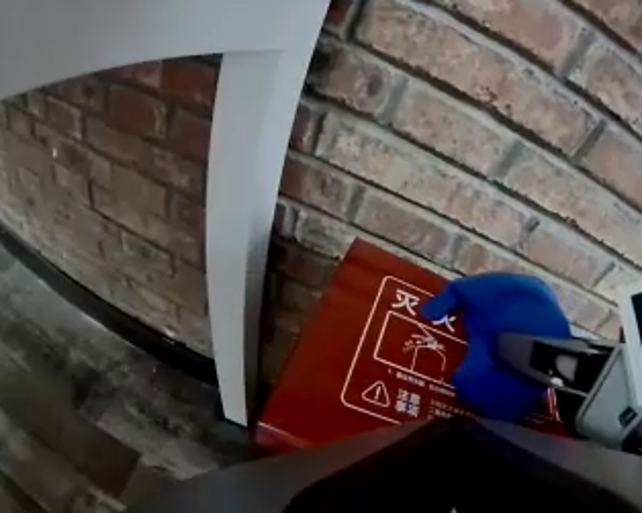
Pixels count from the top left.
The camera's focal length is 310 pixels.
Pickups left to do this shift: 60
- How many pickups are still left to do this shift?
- There are 60 pickups left to do this shift.
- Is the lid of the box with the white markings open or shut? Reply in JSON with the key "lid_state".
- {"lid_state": "shut"}
- Can you tell me whether point column 385, row 125 or the red box at pixel column 350, row 377 is closer to the camera?
- The red box at pixel column 350, row 377
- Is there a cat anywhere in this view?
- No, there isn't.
- Is the distance from the camera to the point at pixel column 491, row 342 greater than the distance to point column 297, row 107?
- Nope
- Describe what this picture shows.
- A gripper with a blue, glove-like tip reaches over a red box with white Chinese lettering, which sits against a brick wall beside a pale upright post.
